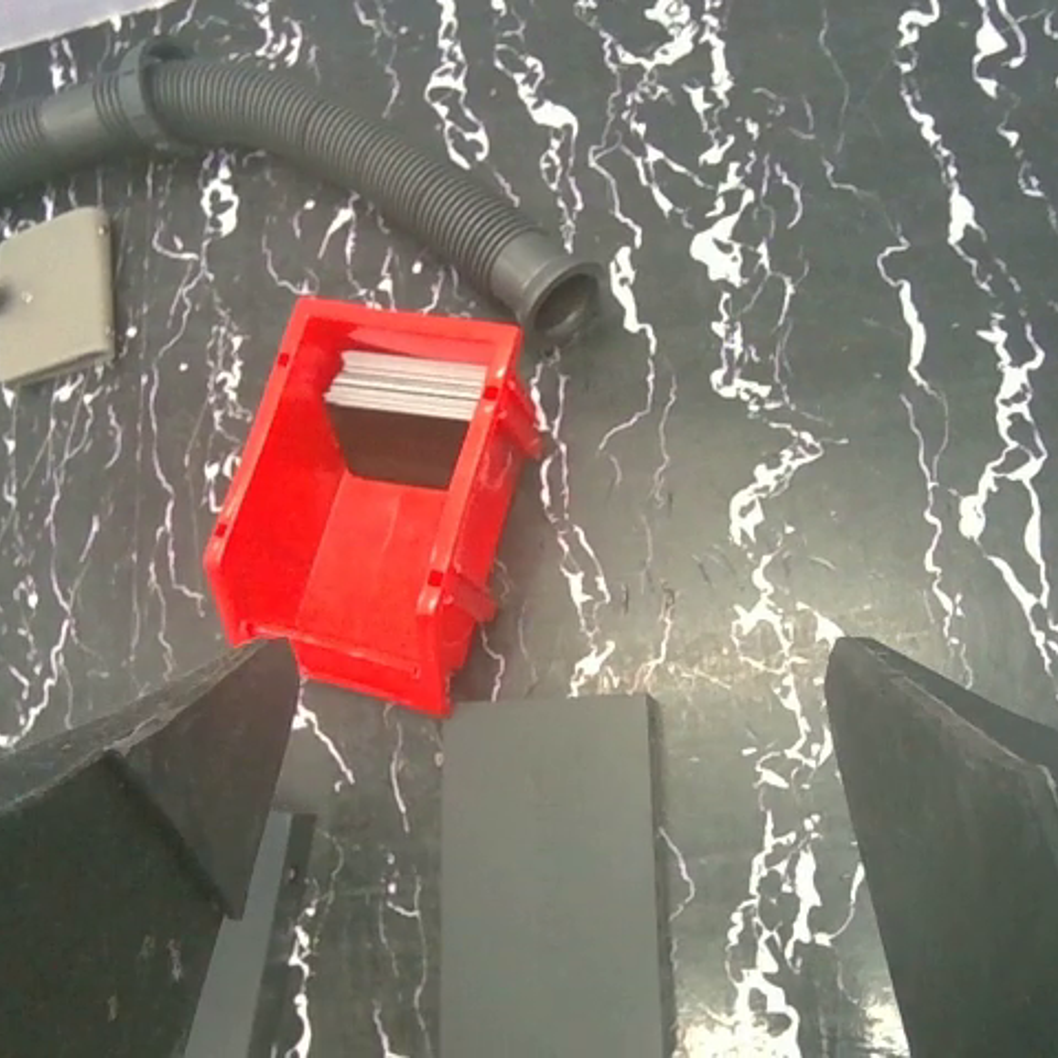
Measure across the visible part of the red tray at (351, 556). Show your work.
True size: about 18.5 cm
Opposite edges: (320, 680), (431, 315)
Size in pixels = sqrt((431 - 320)^2 + (680 - 315)^2) = 382 px
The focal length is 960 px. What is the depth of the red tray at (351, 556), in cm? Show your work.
Depth = focal length * true size / size in pixels = 960 * 18.5 / 382 = 46.5 cm
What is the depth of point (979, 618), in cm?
44.1
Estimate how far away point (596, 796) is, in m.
0.43
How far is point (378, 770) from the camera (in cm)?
48.4
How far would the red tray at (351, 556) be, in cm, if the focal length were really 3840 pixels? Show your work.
Depth = focal length * true size / size in pixels = 3840 * 18.5 / 382 = 186.0 cm
